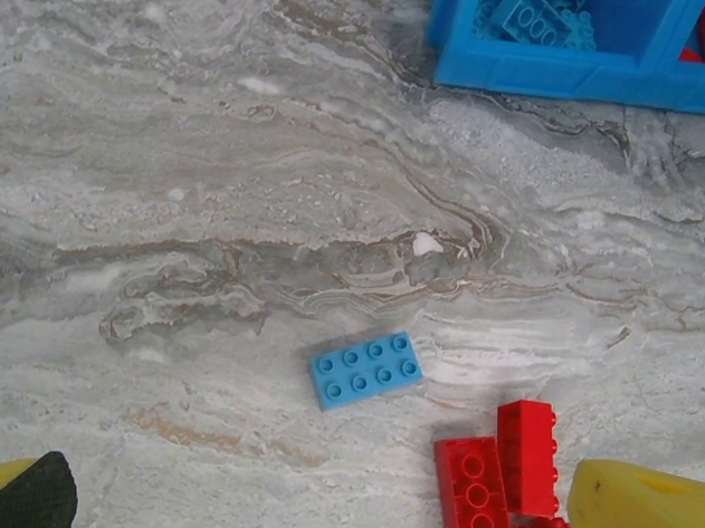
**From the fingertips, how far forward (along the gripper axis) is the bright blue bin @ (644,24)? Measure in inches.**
around 13.5 inches

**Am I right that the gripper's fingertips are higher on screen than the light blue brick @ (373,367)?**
no

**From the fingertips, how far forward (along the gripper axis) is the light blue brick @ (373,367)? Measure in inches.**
around 7.6 inches

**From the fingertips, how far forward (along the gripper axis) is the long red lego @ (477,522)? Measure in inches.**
around 5.3 inches

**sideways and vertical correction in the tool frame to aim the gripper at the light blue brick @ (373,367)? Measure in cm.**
3.6 centimeters to the right, 10.1 centimeters down

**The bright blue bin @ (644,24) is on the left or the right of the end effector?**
right

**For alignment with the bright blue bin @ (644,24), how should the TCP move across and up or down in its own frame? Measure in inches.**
9.2 inches to the right, 3.6 inches up

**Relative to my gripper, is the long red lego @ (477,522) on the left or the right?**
right

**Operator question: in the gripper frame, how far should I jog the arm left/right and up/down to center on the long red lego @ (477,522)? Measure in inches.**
3.6 inches to the right, 6.5 inches down

